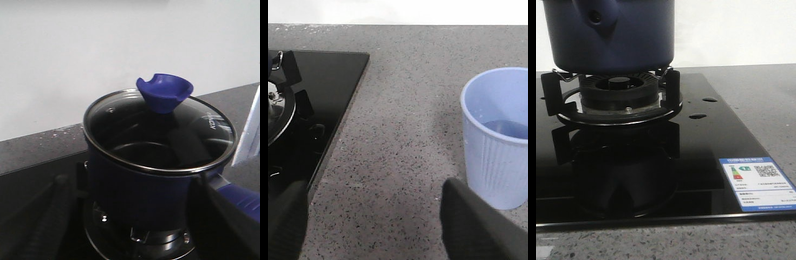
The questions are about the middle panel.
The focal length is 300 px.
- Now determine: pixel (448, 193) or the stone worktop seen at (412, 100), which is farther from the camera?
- The stone worktop seen at (412, 100).
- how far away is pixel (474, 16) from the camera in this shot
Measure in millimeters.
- 496 mm.
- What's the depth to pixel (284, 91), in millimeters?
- 395 mm.
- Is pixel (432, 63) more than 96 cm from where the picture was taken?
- No.
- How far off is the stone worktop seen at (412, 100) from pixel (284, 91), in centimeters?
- 17.0 cm.
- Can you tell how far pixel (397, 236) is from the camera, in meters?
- 0.271 m.
